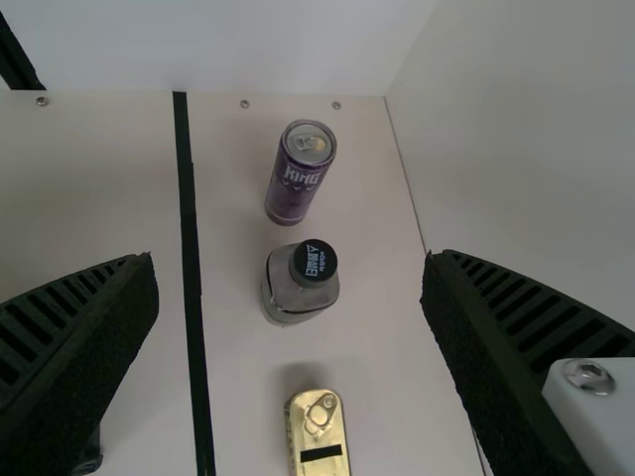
distance the spot at <438, 446> and the spot at <166, 220>
Report lengths in centimeters. Number only. Answer: 42
Can you tell how far the spot at <240, 346> is from the camera, in centimeters? Number only. Answer: 44
How far away does the spot at <600, 412> sit from the point where this was shot, in centimeters? Number only. Answer: 6
How far do you reckon the spot at <173, 211> is from the spot at <600, 412>, in centimeters? Number only. Answer: 48
How far is the spot at <93, 63> from where the picture was taken, in centimeters? Number only. Answer: 48
Is the spot at <166, 220> less than 30 cm away from where the picture was taken? Write 1 for yes and 0 for no. Answer: 0
Estimate how far from the lens the spot at <438, 446> is. Report lengths in centimeters. Number only. Answer: 45
Please determine how far apart the spot at <93, 63> and the spot at <240, 346> are. Report lengths in centimeters. Number only. Answer: 39
